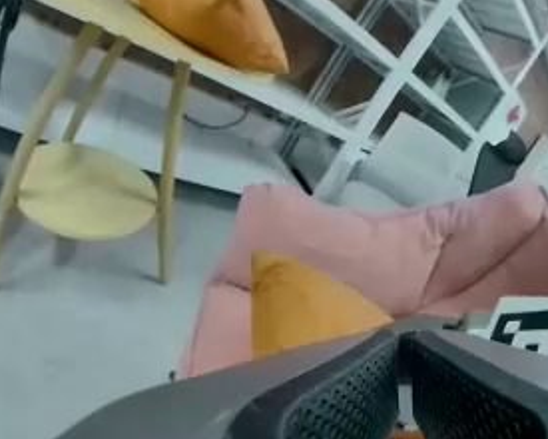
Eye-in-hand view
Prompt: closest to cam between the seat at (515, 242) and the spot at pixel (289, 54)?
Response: seat at (515, 242)

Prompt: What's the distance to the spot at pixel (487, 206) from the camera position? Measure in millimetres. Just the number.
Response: 560

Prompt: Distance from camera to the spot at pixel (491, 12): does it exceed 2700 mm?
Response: no

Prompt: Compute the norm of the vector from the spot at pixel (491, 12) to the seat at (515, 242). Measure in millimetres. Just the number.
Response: 2070

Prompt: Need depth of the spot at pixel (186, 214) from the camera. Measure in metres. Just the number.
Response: 1.399

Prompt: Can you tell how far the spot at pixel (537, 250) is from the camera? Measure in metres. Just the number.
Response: 0.490

